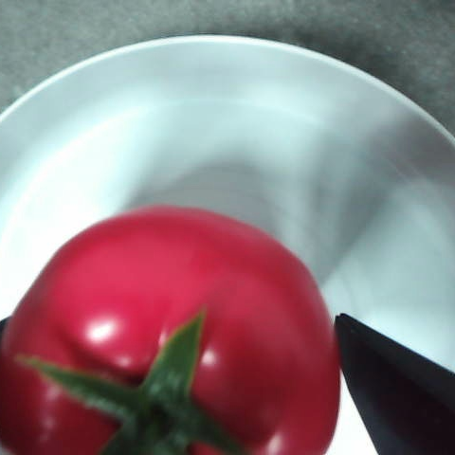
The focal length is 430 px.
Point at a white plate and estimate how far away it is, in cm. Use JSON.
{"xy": [270, 135], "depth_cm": 12.9}
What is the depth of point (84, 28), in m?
0.14
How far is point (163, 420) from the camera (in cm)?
6.9
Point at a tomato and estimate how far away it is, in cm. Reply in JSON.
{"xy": [151, 270], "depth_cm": 7.8}
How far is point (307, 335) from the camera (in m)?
0.08
